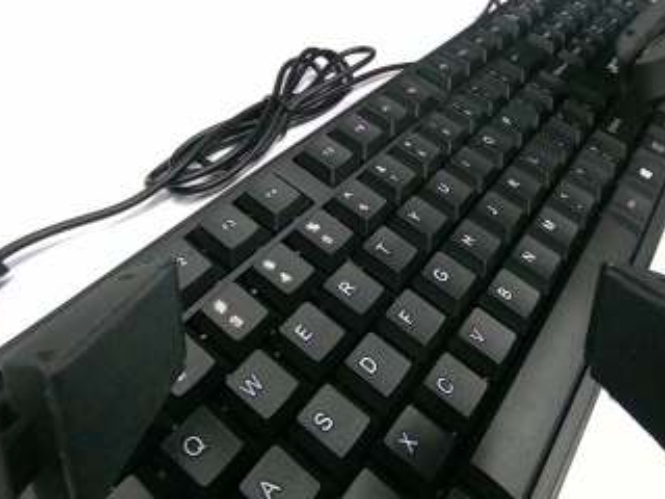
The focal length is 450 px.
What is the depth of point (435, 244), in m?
0.15
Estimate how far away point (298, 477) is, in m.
0.10
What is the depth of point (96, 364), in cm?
6.4
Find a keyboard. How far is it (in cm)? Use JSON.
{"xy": [389, 265], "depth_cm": 13.9}
